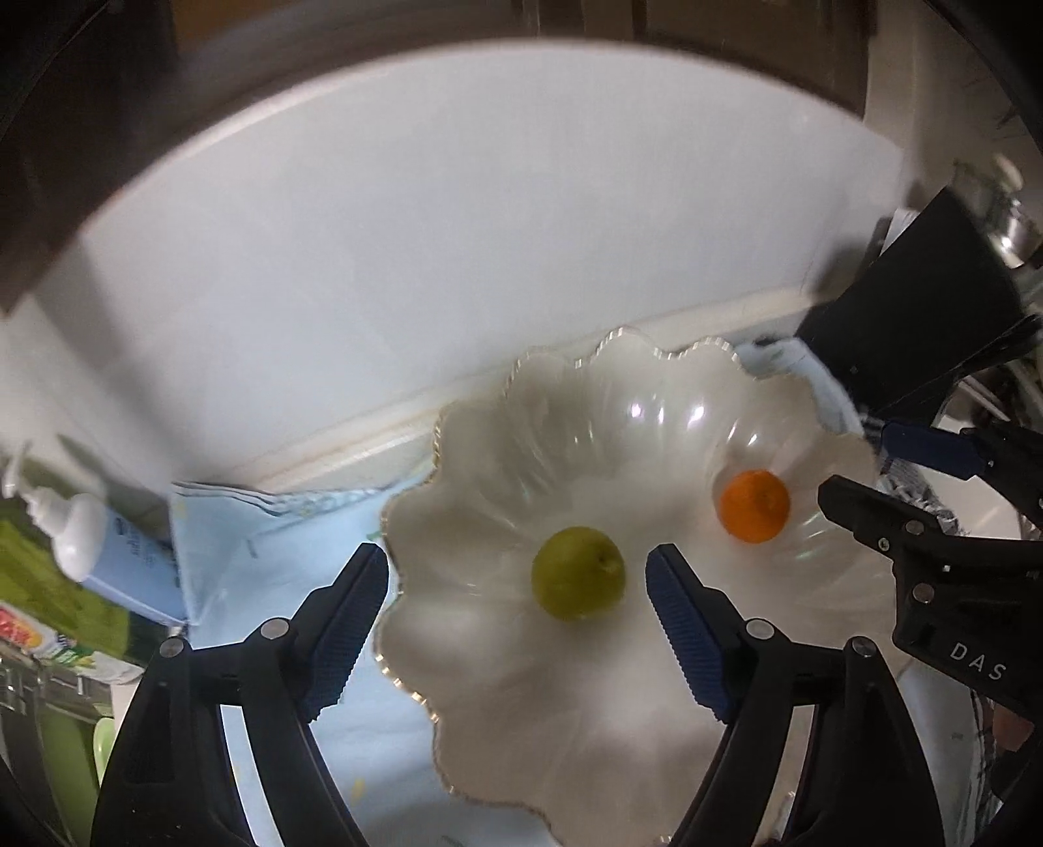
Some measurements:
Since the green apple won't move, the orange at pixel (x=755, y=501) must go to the left in the image to meet it.
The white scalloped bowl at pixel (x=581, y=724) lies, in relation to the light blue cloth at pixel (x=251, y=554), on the right side of it in the image.
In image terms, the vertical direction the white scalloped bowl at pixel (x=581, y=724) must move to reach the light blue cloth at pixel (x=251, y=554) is up.
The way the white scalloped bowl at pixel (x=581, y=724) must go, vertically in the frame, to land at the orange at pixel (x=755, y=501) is up.
